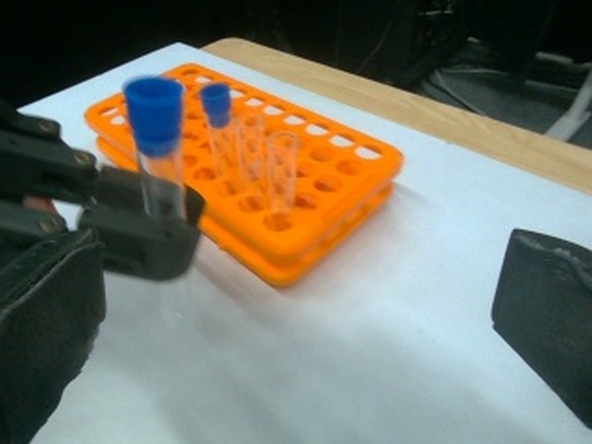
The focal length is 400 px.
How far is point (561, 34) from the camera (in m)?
1.662
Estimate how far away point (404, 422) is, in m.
0.195
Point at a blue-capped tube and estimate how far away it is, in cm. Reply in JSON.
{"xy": [154, 93], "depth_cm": 11.0}
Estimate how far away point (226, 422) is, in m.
0.202
